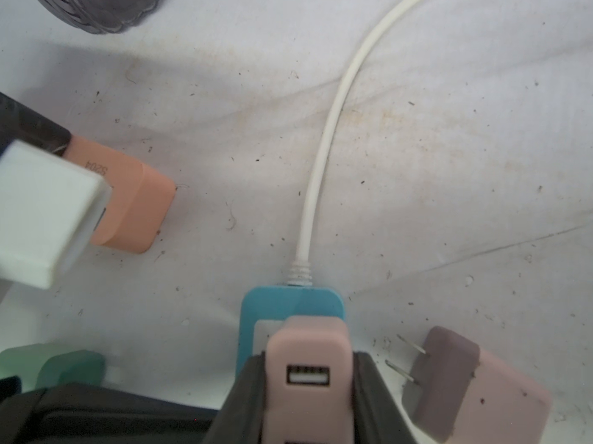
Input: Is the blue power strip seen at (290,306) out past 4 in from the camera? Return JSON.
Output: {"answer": true}
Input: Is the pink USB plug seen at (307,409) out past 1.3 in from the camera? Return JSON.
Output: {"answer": true}
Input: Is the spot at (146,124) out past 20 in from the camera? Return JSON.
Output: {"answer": false}
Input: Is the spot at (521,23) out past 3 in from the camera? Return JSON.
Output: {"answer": true}
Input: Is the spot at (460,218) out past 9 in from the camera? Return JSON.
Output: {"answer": false}
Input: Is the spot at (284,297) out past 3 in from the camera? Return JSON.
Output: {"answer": true}
